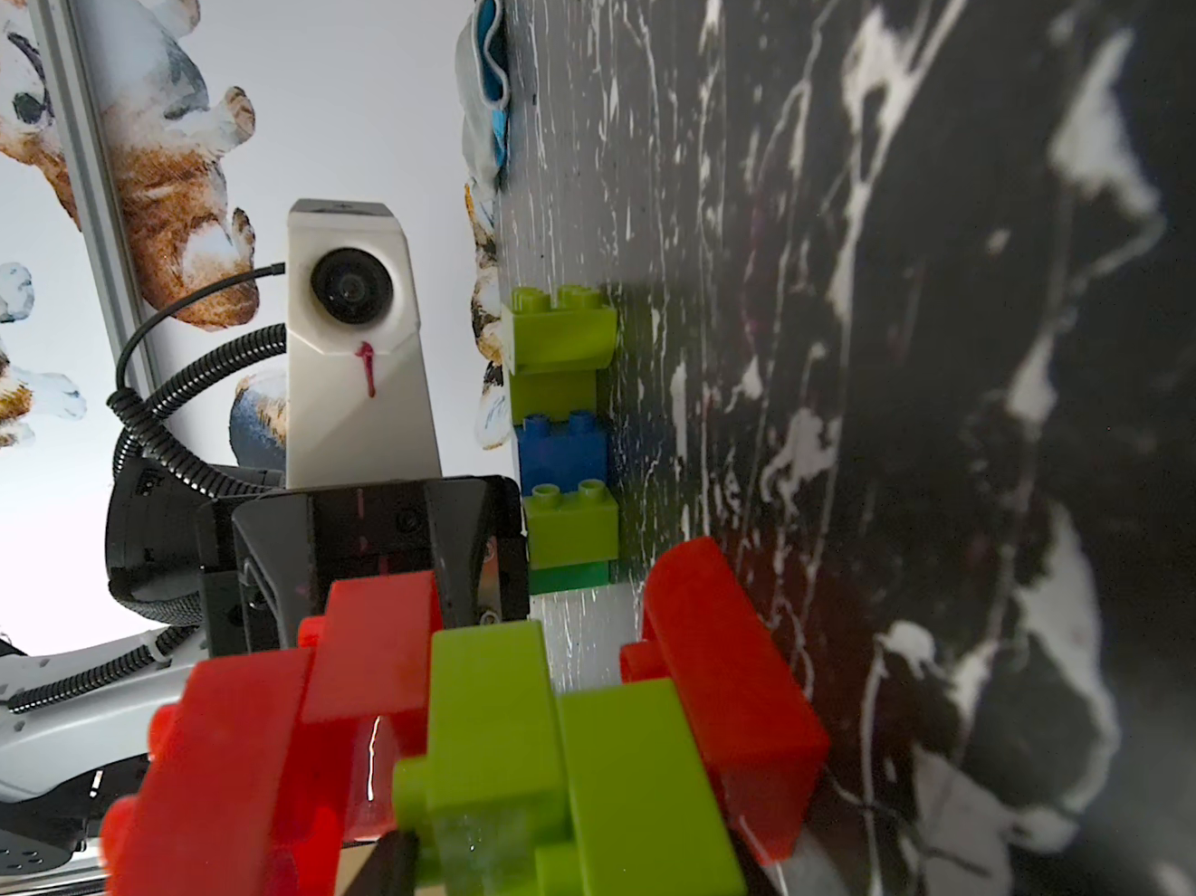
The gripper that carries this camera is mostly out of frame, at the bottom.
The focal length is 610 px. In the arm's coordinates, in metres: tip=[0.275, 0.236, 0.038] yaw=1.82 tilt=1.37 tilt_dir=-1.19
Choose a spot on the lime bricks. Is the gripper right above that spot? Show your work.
Lime bricks: pixel (630, 808)
Where the gripper would land: (575, 862)
Error right in the image ≈ 0.009 m
Error up in the image ≈ 0.027 m
Image right, in the arm's axes = (cos(yaw), sin(yaw)) = (cos(1.82), sin(1.82)) = (-0.247, 0.969)
Image up, in the arm's axes = (-sin(yaw), cos(yaw)) = (-0.969, -0.247)
Move = error right × image right + error up × image up = 0.009 × (-0.247, 0.969) + 0.027 × (-0.969, -0.247) = (-0.028, 0.002) m
Target = tip + move = (0.275, 0.236) + (-0.028, 0.002) = (0.247, 0.238) m
Length of the move = √((-0.028)² + 0.002²) = 0.028 m
Lined up (within 0.02 m)? 0.028 ≥ 0.02, so no
